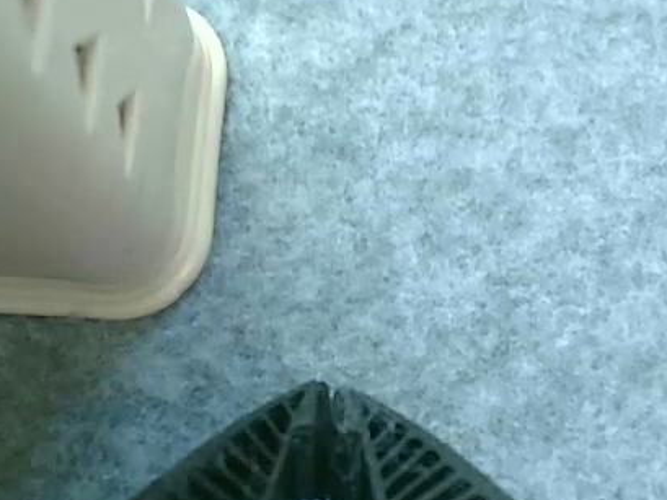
How far away does the surface at (x=188, y=220) sit from the point where this was shot in cm? Roughly is fine.
~16cm
Guess how far the surface at (x=90, y=469) is from the lens. Report lengths in cm. Roughly is fine.
~15cm
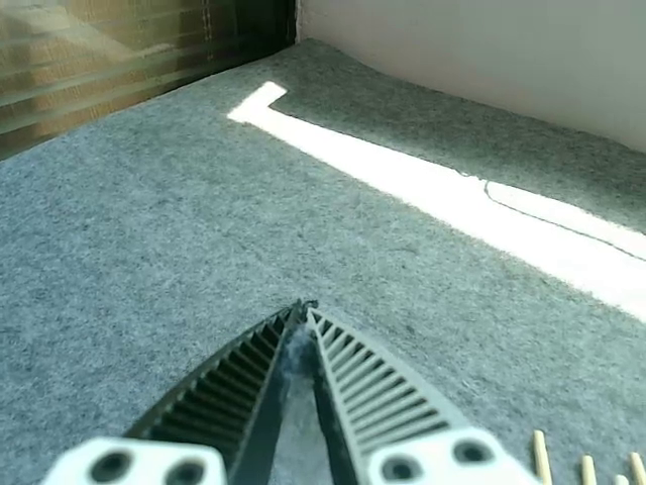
How far away does the surface at (x=632, y=314) sit from the point where this was shot in cm? Roughly is fine.
~25cm
Guess how far the surface at (x=223, y=157) is from the lens. Report lengths in cm. Roughly is fine.
~35cm
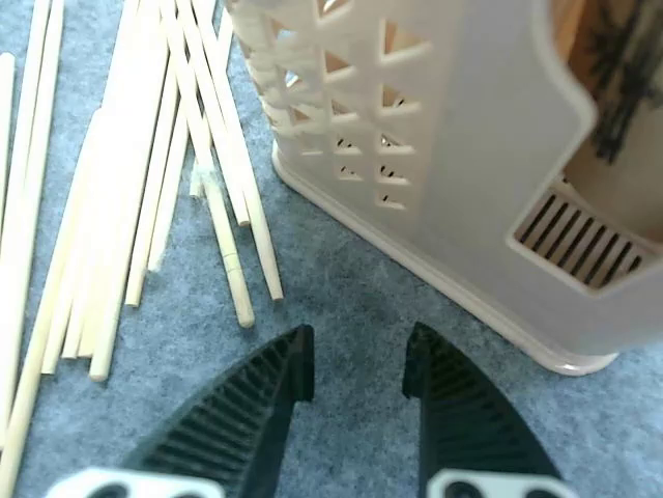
How far away does the surface at (x=358, y=387) sit from the point where this was shot in cm? Roughly is fine.
~16cm
Guess how far the surface at (x=147, y=70) is from the lens. Report lengths in cm. Roughly is fine.
~20cm
